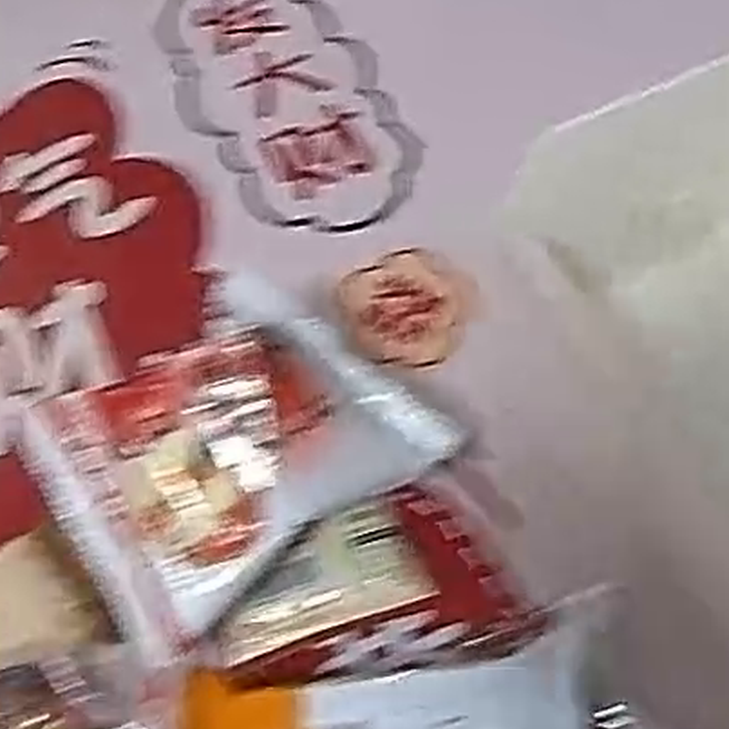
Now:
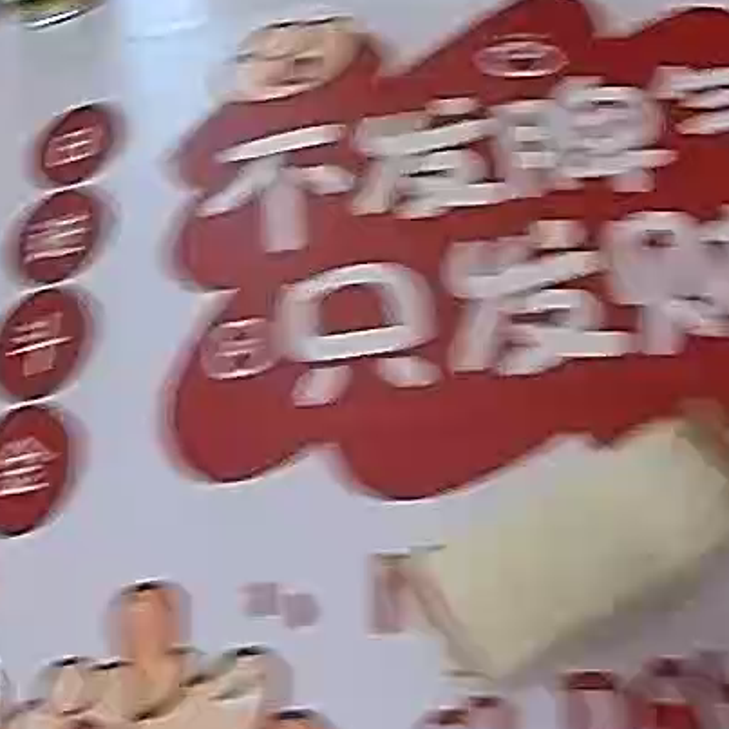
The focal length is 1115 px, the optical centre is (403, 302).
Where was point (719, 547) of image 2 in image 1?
[41, 639]
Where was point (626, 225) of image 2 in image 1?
out of view
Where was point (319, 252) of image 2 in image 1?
out of view
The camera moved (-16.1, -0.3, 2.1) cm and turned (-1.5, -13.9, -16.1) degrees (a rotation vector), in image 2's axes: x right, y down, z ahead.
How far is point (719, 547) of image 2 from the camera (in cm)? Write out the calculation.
In image 1: (41, 639)
Lens distortion: too large to triangulate
Depth by eye ~ 34.4 cm
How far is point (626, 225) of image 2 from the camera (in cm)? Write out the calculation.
In image 1: out of view, so can't triangulate
Depth by eye ~ 45.4 cm
